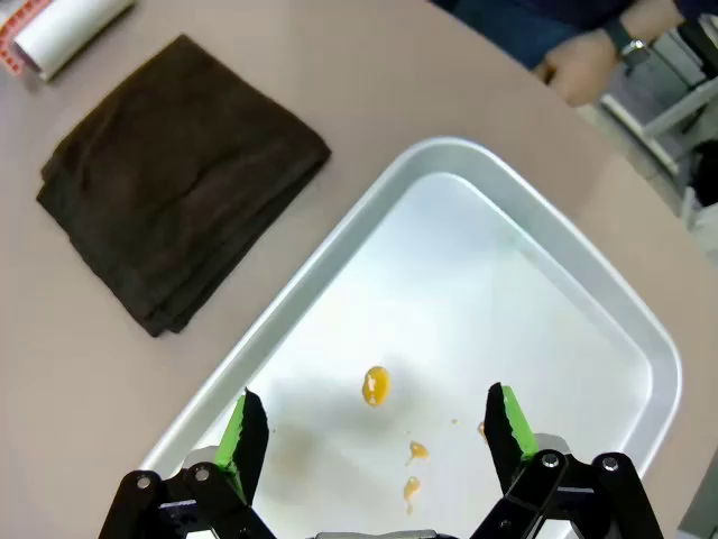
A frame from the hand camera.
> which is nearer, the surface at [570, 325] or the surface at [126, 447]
The nearer one is the surface at [126, 447].
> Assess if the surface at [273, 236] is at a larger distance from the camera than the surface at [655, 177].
No.
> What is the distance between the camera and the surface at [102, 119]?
Looks like 246 millimeters.
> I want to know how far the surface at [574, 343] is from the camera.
It's 268 millimeters away.
